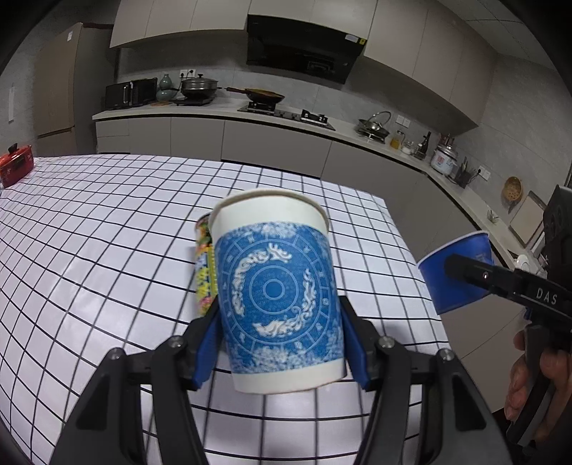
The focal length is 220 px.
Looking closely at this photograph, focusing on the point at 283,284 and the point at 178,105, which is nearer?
the point at 283,284

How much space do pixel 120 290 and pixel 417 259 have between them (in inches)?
72.36

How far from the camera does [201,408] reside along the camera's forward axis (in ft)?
0.436

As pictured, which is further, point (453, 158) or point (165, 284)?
point (453, 158)

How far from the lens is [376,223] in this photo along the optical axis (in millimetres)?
405

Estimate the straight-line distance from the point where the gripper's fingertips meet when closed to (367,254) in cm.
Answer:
23.9

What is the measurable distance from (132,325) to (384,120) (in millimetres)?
2258

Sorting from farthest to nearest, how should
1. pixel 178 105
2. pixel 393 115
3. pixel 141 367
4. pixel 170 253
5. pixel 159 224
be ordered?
pixel 393 115 > pixel 178 105 > pixel 159 224 > pixel 170 253 > pixel 141 367

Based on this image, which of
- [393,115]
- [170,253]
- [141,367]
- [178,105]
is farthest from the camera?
[393,115]

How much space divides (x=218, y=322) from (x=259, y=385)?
0.037 meters

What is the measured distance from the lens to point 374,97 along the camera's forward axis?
1552 millimetres

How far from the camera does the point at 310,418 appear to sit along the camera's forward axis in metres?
0.142

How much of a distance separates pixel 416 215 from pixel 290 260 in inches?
74.28

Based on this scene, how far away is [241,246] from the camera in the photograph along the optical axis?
3.45 inches

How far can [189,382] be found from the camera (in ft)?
0.203

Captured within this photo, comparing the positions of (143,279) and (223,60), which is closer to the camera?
(143,279)

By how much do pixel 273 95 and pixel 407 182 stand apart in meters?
1.289

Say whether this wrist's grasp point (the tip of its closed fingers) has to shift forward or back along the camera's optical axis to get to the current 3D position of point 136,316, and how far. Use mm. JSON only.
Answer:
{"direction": "forward", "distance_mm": 47}

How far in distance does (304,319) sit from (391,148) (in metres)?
1.981

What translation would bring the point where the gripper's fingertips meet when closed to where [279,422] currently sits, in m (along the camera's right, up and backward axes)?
(0.000, -0.113, -0.006)

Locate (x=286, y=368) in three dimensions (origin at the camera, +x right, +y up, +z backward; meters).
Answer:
(0.003, -0.045, -0.070)

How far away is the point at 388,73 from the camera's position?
51.89 inches

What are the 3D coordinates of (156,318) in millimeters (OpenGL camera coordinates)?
(-121, -73, -183)

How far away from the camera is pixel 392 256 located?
336 mm

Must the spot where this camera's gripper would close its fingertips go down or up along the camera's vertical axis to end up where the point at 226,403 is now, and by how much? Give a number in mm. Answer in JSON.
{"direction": "down", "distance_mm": 97}

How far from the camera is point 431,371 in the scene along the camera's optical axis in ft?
0.195

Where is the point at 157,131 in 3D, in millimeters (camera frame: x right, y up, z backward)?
(-948, 875, -1341)
